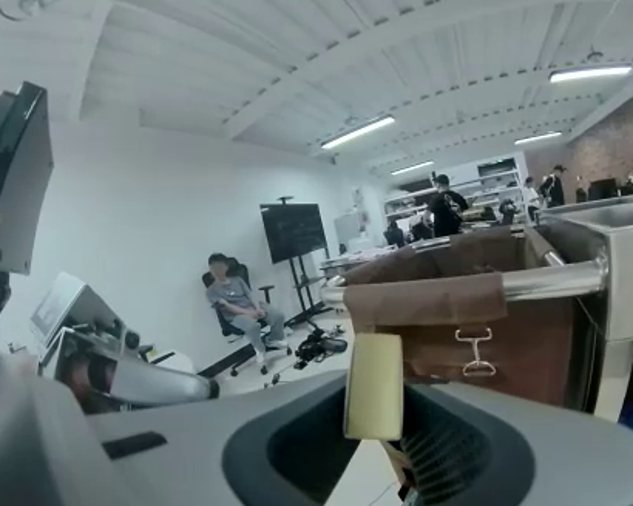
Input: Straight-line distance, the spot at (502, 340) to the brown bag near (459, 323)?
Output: 6 centimeters
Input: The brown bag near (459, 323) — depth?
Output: 16 centimeters
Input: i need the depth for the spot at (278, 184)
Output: 397 centimeters
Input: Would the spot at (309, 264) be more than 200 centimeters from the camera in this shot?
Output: yes
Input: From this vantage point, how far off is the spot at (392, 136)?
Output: 403 centimeters
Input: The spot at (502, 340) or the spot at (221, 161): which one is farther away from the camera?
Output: the spot at (221, 161)
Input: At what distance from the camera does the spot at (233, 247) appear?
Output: 333 centimeters
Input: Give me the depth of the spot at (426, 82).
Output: 248 centimeters
